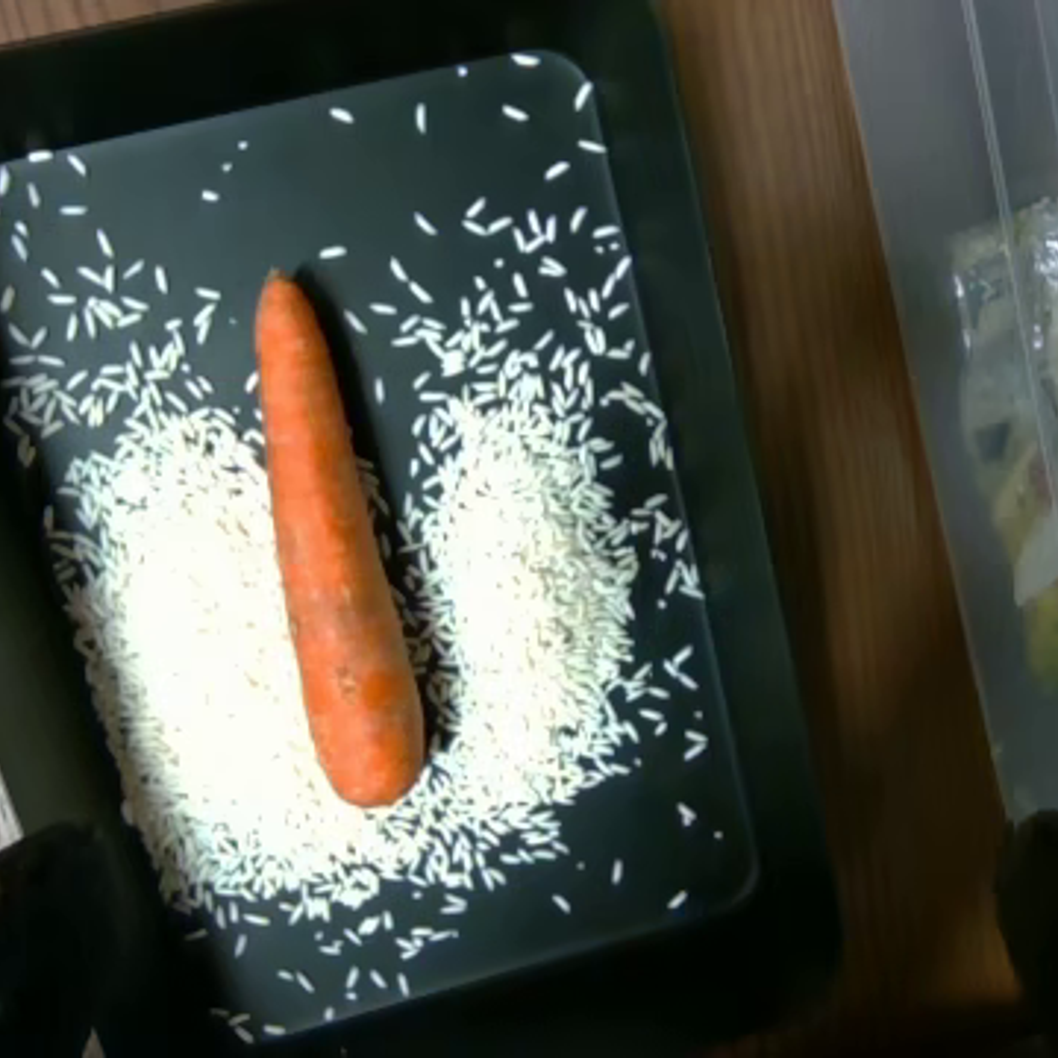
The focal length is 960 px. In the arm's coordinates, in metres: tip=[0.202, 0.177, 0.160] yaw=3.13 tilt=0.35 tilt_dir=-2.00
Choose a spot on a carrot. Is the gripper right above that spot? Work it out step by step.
Carrot: pixel (345, 621)
Spot straight below the gripper: (451, 570)
Offset right in the image: about -0.028 m
Offset up in the image: about -0.009 m
Image right, in the arm's axes = (cos(yaw), sin(yaw)) = (cos(3.13), sin(3.13)) = (-1.000, 0.012)
Image up, in the arm's axes = (-sin(yaw), cos(yaw)) = (-0.012, -1.000)
Move = offset right * image right + offset up * image up = -0.028 * (-1.000, 0.012) + (-0.009) * (-0.012, -1.000) = (0.028, 0.009) m
Target = tip + move = (0.202, 0.177) + (0.028, 0.009) = (0.230, 0.186) m
Distance to move = sqrt(0.028^2 + 0.009^2) = 0.029 m
Lined up (within 0.02 m)? 0.029 >= 0.02, so no
